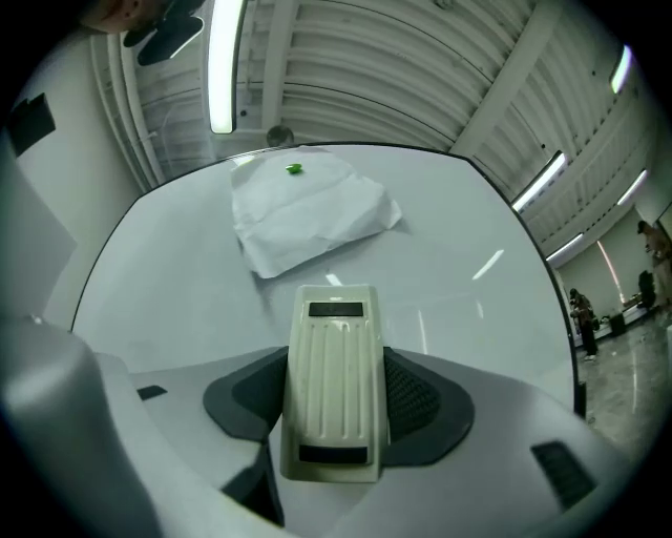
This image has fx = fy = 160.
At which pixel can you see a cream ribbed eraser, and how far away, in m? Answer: 334,378, 0.072 m
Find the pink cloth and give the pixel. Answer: Not in frame
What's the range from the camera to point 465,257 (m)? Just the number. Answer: 0.160
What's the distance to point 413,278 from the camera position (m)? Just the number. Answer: 0.149
